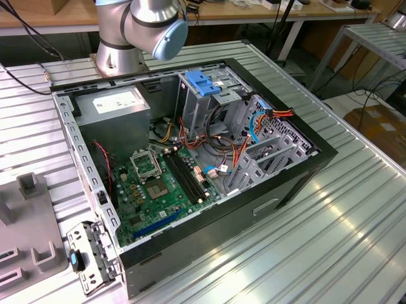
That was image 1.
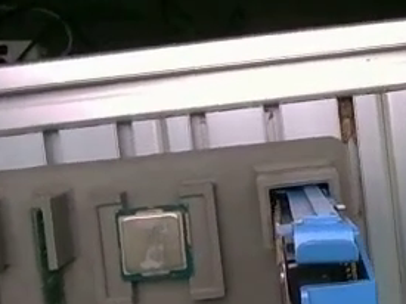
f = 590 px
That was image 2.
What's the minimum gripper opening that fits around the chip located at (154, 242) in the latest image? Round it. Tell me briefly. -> The chip located at (154, 242) in the latest image: about 4 centimeters.
